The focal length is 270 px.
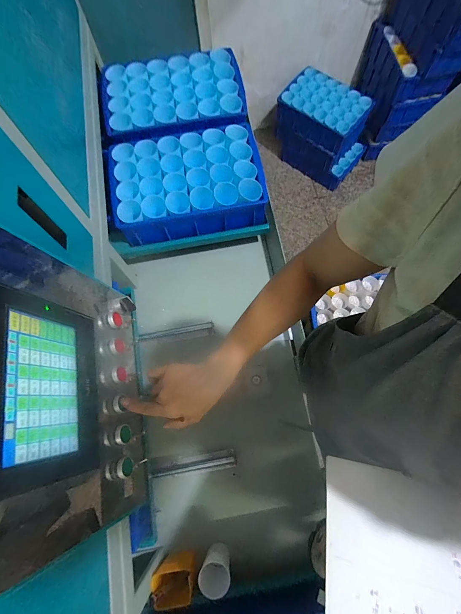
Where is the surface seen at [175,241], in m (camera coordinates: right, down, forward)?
(-0.153, -0.174, 0.804)

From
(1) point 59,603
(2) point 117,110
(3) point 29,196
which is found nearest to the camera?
(1) point 59,603

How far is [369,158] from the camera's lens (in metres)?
1.590

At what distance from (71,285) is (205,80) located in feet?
2.685

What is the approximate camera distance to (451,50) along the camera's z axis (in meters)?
1.257

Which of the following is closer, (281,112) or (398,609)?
(398,609)

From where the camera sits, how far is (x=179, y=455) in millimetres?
654

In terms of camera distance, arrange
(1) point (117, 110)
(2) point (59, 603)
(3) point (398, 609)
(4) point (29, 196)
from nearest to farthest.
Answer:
(3) point (398, 609)
(2) point (59, 603)
(4) point (29, 196)
(1) point (117, 110)

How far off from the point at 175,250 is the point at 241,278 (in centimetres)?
21.1

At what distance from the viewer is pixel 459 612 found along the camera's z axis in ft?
0.732

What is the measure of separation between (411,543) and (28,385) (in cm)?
45.1

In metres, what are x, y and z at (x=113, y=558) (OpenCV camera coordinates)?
(-0.191, 0.413, 0.400)

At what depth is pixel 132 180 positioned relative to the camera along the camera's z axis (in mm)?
791

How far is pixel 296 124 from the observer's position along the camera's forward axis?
4.772 feet

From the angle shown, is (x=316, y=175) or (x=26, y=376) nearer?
(x=26, y=376)

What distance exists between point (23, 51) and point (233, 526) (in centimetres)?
107.6

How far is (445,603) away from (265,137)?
194.6cm

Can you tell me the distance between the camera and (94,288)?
44.4cm

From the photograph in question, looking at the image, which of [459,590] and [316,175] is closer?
[459,590]

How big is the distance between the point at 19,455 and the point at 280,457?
57.8 cm

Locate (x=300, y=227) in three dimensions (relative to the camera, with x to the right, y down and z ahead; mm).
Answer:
(376, -399, 1505)

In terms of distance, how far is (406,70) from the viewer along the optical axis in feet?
4.220

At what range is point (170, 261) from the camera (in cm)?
83.3
